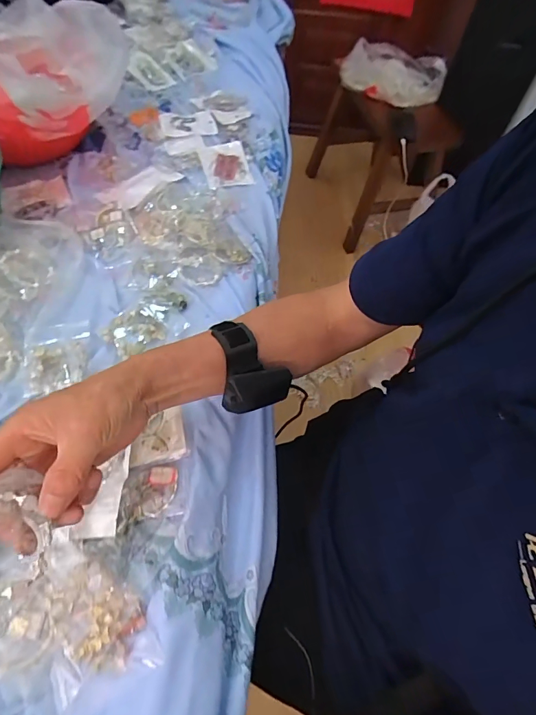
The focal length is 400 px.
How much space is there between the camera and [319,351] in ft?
1.390

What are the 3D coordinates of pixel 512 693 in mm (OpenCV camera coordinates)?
(128, 175, 208)

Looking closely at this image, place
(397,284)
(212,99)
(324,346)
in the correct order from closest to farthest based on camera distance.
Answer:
1. (397,284)
2. (324,346)
3. (212,99)

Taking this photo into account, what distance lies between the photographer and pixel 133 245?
0.544 meters

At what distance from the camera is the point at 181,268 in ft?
1.744

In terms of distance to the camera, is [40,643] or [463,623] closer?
[463,623]

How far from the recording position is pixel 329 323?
0.417m

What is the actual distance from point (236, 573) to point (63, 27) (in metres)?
0.731

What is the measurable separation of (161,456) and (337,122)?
68.48 inches

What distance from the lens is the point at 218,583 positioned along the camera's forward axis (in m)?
0.356

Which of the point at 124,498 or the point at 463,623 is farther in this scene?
the point at 124,498

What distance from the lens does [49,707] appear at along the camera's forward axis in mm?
293

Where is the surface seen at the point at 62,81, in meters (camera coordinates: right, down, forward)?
(-0.307, -0.411, 0.594)

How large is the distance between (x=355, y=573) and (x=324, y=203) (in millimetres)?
1906

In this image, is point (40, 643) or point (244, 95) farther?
point (244, 95)

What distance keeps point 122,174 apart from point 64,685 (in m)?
0.662

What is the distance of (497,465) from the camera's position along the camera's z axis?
21.7 centimetres

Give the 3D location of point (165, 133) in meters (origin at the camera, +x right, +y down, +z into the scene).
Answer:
(-0.183, -0.398, 0.709)

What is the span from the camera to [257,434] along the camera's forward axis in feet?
1.426

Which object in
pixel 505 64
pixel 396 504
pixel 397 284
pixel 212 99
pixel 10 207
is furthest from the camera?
pixel 505 64

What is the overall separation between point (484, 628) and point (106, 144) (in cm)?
80.5

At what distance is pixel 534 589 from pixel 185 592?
0.257m

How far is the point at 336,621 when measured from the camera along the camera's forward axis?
40.3 centimetres
